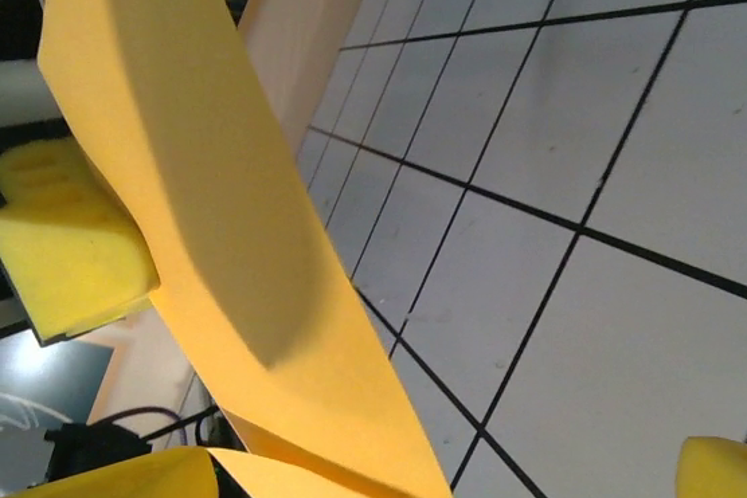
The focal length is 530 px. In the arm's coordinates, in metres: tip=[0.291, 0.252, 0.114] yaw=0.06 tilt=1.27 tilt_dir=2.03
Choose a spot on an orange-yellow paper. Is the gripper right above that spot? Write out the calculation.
Orange-yellow paper: pixel (148, 70)
Spot straight below the gripper: (441, 469)
Offset right in the picture ≈ 0.015 m (measured in the arm's xy plane; from this camera angle, the point appears left of the landing spot)
Offset up in the picture ≈ 0.043 m
Picture right, in the arm's axes = (cos(yaw), sin(yaw)) = (cos(0.06), sin(0.06)) = (0.998, 0.060)
Picture up, in the arm's axes = (-sin(yaw), cos(yaw)) = (-0.060, 0.998)
Move = offset right × picture right + offset up × picture up = 0.015 × (0.998, 0.060) + 0.043 × (-0.060, 0.998) = (0.012, 0.044) m
New position = tip + move = (0.291, 0.252) + (0.012, 0.044) = (0.303, 0.296) m
Length of the move = √(0.012² + 0.044²) = 0.046 m
Lined up (within 0.02 m)? 0.046 ≥ 0.02, so no
